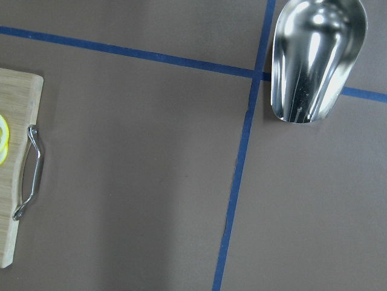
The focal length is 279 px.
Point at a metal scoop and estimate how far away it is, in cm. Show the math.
Location: (317, 54)
Endpoints: (272, 59), (354, 62)
Size in the image = √((354 − 272)² + (62 − 59)²) = 82 px
Actual size ≈ 9.0 cm
Distance from the camera = focal length × actual size / size in the image = 279 × 9.0 / 82 = 30.6 cm
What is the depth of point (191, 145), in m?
0.350
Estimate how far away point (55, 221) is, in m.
0.355
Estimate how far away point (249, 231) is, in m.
0.350
